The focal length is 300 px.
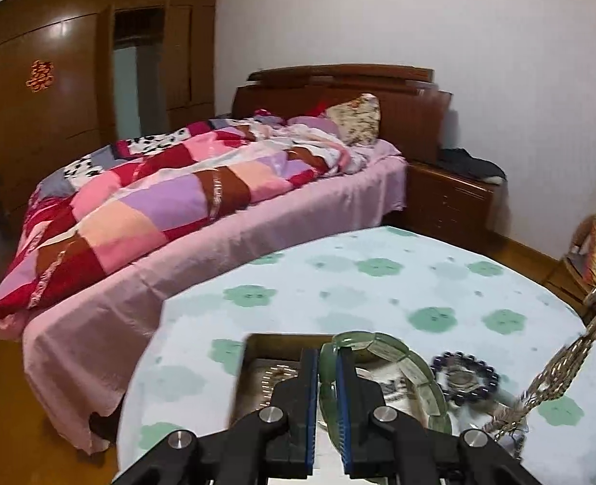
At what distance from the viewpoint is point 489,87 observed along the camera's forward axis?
1370mm

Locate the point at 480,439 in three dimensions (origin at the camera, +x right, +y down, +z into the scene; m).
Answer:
(0.047, 0.050, 0.053)

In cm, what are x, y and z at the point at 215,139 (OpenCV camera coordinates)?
(-38.9, -48.9, 129.8)

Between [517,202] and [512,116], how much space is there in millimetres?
560

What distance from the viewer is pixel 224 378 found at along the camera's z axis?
26.3cm

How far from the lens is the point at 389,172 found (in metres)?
1.51

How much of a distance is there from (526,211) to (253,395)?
6.475 ft

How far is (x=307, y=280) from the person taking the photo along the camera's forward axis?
402 mm

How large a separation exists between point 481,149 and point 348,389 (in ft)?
6.53

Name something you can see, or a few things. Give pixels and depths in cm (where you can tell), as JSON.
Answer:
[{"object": "bed", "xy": [205, 208], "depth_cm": 90.0}, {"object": "green jade bracelet", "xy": [417, 371]}, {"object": "dark purple bead bracelet", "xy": [465, 376]}, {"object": "round table", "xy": [417, 275], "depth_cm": 40.8}, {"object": "open shallow box", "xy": [248, 347], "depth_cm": 26.3}]

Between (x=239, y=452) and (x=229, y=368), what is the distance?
234 mm

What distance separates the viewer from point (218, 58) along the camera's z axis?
117.25 inches

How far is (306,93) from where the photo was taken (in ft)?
6.96

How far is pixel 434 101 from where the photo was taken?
1.51 meters

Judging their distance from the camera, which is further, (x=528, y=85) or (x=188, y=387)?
(x=528, y=85)

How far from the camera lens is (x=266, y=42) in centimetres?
243.1

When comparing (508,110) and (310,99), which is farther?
(310,99)

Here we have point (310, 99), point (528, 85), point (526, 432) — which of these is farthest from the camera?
point (310, 99)
